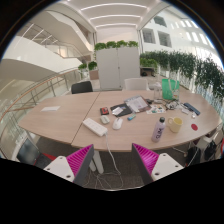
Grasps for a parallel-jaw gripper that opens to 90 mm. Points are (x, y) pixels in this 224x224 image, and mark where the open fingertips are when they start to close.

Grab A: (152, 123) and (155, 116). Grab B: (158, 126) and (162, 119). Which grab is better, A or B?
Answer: B

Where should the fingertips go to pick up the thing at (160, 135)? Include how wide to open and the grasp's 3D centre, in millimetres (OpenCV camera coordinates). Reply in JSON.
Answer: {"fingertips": [[156, 119], [167, 123]], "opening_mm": 77, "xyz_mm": [283, 59, 442]}

